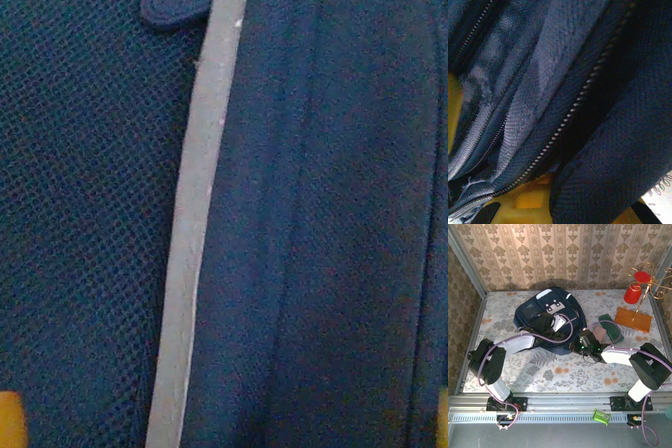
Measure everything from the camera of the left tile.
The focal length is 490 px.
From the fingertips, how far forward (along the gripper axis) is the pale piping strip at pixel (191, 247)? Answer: 0.9 inches
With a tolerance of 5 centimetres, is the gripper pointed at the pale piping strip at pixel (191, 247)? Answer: Yes
